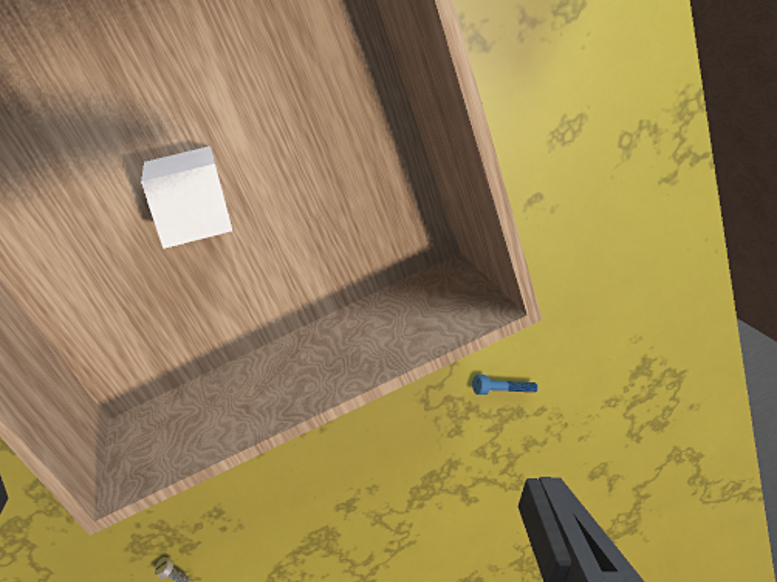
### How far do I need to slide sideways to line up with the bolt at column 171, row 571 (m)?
left: 0.073 metres

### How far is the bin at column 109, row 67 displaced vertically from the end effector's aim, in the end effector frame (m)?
up: 0.026 metres

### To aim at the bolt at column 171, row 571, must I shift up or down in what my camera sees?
down

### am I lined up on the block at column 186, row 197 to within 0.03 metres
no

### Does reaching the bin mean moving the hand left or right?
left

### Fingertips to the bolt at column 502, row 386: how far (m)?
about 0.280 metres

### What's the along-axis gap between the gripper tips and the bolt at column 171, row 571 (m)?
about 0.152 metres

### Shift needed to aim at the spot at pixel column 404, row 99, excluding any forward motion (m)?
right: 0.051 metres, up: 0.007 metres

